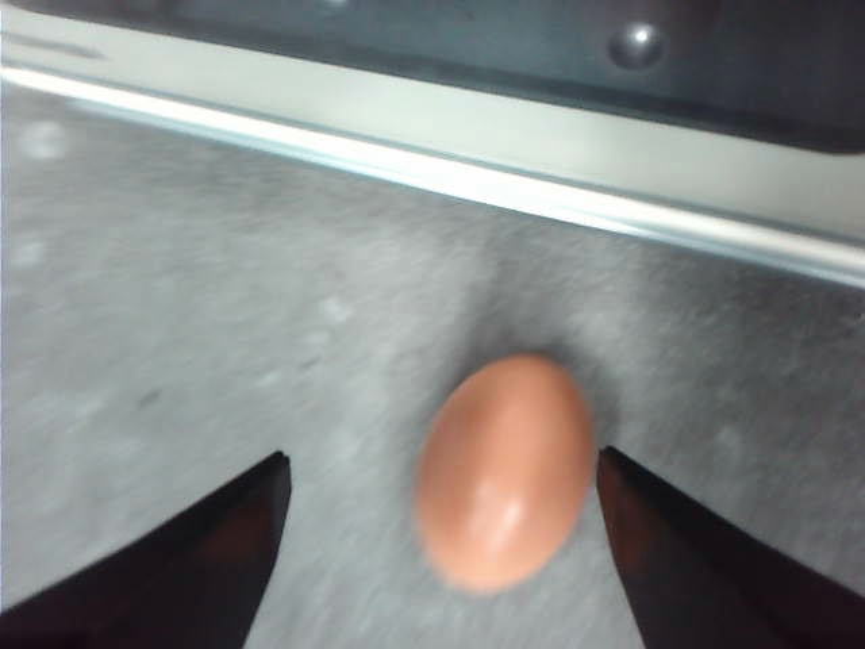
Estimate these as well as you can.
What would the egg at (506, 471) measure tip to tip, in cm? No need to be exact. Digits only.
6
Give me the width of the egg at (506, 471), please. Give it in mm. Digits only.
43
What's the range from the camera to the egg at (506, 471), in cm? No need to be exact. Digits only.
15
